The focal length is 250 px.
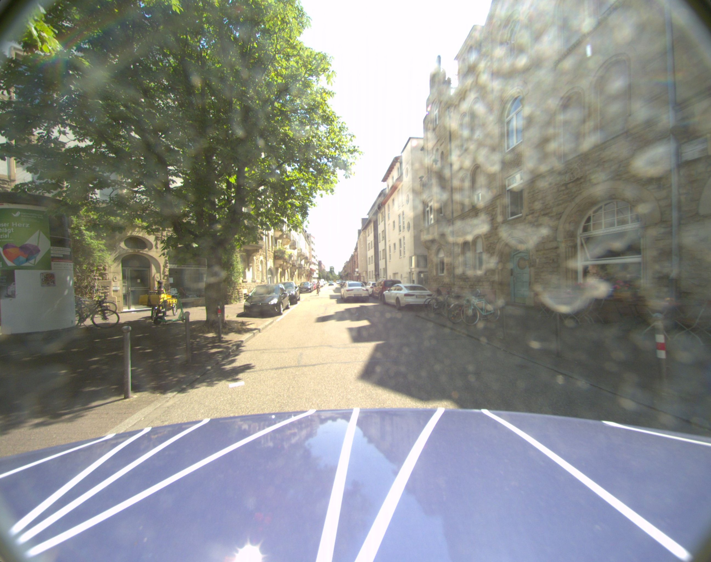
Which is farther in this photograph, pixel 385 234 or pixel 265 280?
pixel 385 234

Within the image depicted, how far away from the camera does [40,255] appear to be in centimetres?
699

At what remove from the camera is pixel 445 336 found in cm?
743

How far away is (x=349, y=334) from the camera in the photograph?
312 inches

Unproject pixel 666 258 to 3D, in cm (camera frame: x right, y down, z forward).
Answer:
(758, -62, 612)

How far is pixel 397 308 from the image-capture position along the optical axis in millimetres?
13269

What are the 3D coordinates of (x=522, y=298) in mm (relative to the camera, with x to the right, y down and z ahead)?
(7553, 656, 11400)

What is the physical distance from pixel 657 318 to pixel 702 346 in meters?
0.97

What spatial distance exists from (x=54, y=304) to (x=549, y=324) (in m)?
15.0

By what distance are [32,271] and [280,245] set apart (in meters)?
29.1

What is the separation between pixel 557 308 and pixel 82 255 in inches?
768

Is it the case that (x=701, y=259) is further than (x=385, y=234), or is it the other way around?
(x=385, y=234)

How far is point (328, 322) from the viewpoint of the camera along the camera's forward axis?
10.3 m

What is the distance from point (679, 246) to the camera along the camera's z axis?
232 inches

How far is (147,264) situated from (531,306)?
762 inches

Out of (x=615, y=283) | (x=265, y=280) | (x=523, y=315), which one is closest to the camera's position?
(x=615, y=283)

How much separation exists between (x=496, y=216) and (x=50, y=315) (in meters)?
17.0

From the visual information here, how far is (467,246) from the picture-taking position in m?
15.3

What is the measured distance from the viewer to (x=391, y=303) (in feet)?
47.4

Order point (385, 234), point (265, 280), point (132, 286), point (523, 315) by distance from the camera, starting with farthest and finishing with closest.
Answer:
point (385, 234) → point (265, 280) → point (132, 286) → point (523, 315)

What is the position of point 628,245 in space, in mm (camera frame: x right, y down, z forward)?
(10526, -1475, 9662)

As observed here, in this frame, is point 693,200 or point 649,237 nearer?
point 693,200

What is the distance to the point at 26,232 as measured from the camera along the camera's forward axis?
6817mm
